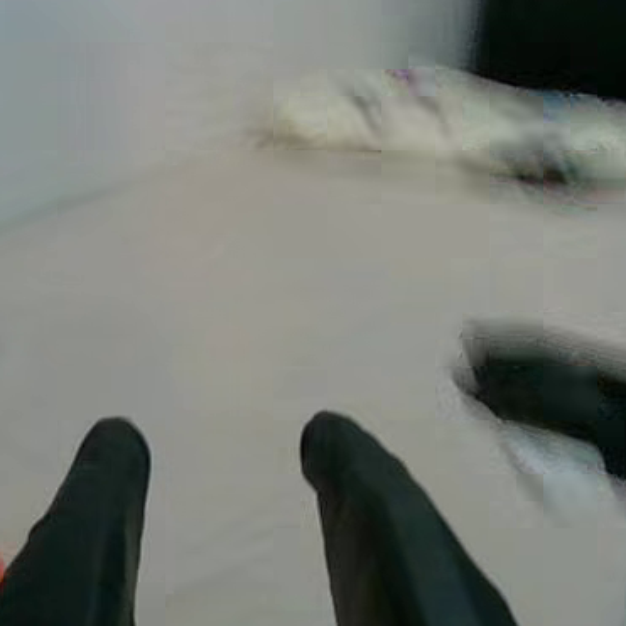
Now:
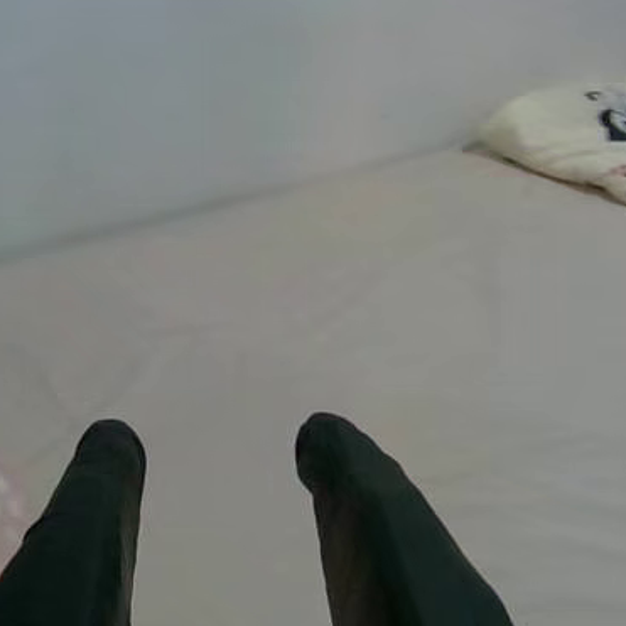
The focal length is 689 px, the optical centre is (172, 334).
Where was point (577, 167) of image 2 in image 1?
[347, 136]
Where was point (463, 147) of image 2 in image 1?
[257, 143]
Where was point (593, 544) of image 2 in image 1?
[437, 380]
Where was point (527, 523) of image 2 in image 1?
[384, 379]
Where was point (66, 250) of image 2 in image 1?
out of view
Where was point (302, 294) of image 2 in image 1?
[148, 260]
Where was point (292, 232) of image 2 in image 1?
[125, 217]
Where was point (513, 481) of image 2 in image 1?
[364, 353]
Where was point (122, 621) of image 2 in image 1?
on the gripper
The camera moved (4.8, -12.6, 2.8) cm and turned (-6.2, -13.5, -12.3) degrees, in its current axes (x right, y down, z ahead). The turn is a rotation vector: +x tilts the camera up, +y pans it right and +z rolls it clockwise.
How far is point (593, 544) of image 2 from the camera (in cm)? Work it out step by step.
Match in image 1: (437, 380)
Lens distortion: small
Without the rotation = (437, 380) rotated by (6.2, 13.5, 12.3) degrees = (632, 388)
Shift in y = 388 - 544 = -156 px
Pixels from centre = 388 - 334 = 54 px
Depth = (focal length * move down - pixels from centre * move ahead) / shift = (689 * (-12.6) - 54 * 2.8) / (-156) = (-8681.4 - 151.2) / (-156) = -8832.6 / (-156) = 56.6 cm
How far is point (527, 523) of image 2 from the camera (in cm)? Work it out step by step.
Match in image 1: (384, 379)
Lens distortion: small
Without the rotation = (384, 379) rotated by (6.2, 13.5, 12.3) degrees = (568, 373)
Shift in y = 373 - 523 = -150 px
Pixels from centre = 373 - 334 = 39 px
Depth = (focal length * move down - pixels from centre * move ahead) / shift = (689 * (-12.6) - 39 * 2.8) / (-150) = (-8681.4 - 109.2) / (-150) = -8790.6 / (-150) = 58.6 cm
